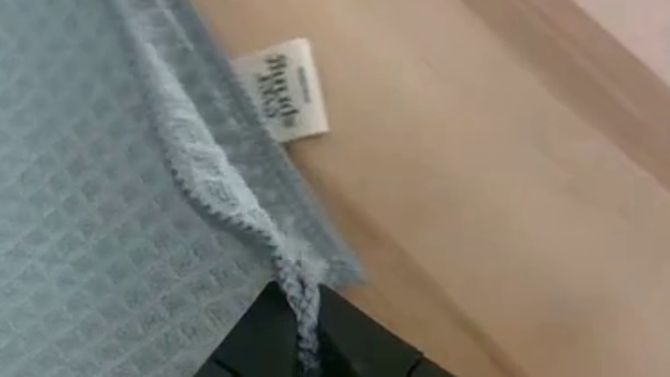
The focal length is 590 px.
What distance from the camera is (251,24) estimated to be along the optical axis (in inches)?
6.10

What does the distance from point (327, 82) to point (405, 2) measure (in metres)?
0.028

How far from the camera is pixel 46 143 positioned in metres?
0.147

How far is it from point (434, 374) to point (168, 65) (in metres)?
0.107

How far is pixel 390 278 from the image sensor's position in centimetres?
14.6

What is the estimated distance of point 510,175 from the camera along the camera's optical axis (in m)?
0.149

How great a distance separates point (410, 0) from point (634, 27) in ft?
0.177

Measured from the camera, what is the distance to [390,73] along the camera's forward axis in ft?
0.502

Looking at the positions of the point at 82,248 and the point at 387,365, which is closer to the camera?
the point at 387,365

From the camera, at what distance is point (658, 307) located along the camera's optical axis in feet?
0.476

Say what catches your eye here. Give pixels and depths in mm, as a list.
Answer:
- white label [286, 89]: 152 mm

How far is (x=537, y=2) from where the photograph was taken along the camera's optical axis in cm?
15.6

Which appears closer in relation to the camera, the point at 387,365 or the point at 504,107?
the point at 387,365

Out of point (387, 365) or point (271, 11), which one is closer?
point (387, 365)

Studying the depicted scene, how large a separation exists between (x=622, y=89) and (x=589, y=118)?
1.0 centimetres

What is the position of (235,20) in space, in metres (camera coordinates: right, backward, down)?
(-0.027, -0.155, -0.044)

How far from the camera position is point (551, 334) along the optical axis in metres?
0.144

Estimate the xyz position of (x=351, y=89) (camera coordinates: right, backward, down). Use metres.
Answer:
(0.004, -0.152, -0.025)
